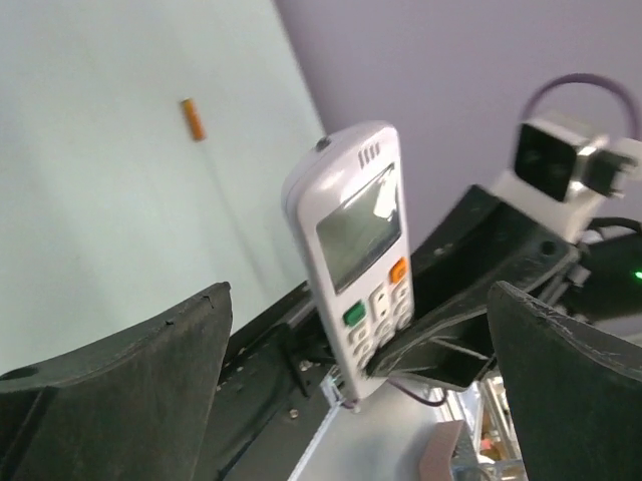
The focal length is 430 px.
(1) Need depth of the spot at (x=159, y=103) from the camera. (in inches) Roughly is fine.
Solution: 17
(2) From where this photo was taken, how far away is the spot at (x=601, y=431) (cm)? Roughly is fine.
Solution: 7
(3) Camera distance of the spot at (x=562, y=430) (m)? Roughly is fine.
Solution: 0.09
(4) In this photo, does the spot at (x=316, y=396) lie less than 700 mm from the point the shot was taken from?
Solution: yes
